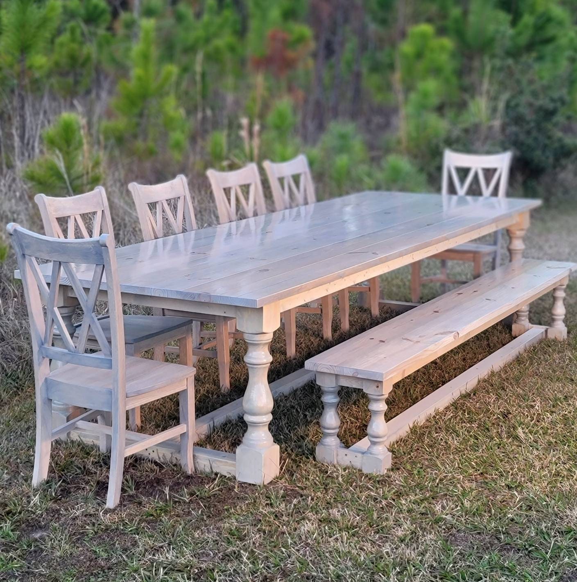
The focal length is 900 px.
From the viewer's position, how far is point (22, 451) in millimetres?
3285

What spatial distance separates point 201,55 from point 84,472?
5971 millimetres

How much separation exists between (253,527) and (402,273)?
375 centimetres

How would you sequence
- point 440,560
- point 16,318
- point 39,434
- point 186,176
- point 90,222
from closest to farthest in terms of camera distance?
point 440,560 → point 39,434 → point 16,318 → point 90,222 → point 186,176

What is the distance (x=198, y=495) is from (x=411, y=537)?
28.0 inches

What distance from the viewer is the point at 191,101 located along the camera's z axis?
874 centimetres

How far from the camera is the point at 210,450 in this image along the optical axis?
313 cm

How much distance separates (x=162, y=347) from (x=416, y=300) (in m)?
2.15

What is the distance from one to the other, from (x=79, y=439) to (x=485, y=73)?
7614 mm

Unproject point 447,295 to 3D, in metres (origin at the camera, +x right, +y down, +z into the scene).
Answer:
(0.72, 0.02, 4.10)

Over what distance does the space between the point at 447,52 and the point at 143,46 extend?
4.41 meters

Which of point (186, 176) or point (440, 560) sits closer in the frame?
point (440, 560)

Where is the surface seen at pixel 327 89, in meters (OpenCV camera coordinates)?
(0.54, -2.76, 12.34)

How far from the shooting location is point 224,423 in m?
3.46

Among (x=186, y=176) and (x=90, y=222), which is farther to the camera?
(x=186, y=176)

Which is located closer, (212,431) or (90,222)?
(212,431)

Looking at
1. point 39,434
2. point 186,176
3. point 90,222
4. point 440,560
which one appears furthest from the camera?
point 186,176

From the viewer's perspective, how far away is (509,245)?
16.5ft

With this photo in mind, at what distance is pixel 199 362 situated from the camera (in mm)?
4309

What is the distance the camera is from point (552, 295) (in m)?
4.91

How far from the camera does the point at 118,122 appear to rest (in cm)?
691

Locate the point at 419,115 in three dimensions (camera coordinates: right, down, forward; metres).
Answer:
(1.30, -1.74, 8.94)

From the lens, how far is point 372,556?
2514mm
